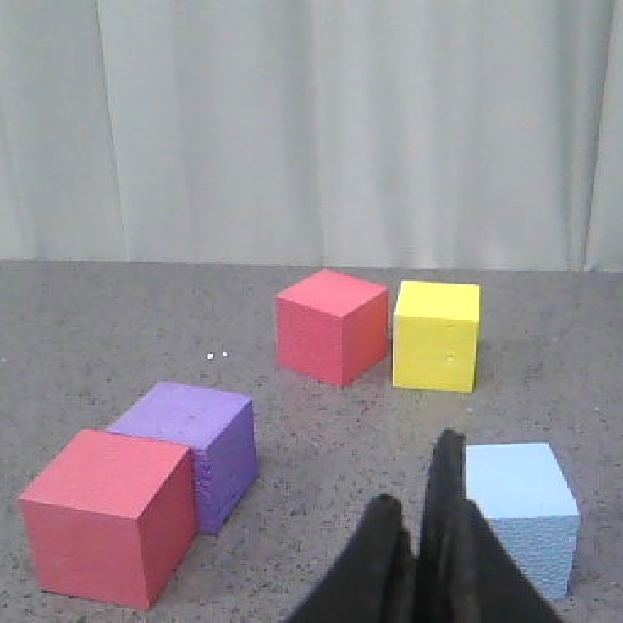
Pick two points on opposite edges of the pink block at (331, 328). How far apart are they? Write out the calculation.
Real size ~ 8.9 cm
Edge pixels: (331, 271), (331, 383)
Size in pixels = 383 - 271 = 112 px
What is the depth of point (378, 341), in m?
0.638
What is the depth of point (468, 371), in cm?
60.6
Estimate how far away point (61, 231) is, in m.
0.774
